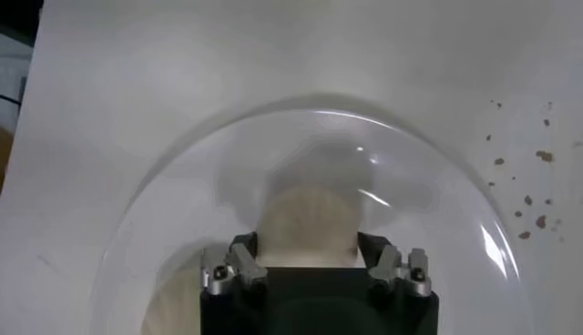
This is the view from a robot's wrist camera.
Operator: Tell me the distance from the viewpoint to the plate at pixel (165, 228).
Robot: approximately 22.8 centimetres
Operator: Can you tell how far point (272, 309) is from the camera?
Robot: approximately 13.2 centimetres
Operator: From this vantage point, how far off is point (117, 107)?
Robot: approximately 25.0 centimetres
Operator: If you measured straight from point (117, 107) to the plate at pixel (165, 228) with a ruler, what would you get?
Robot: approximately 11.2 centimetres
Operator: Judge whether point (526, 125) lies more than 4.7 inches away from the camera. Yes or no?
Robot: yes
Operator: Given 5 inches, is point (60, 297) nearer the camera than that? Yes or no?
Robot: no
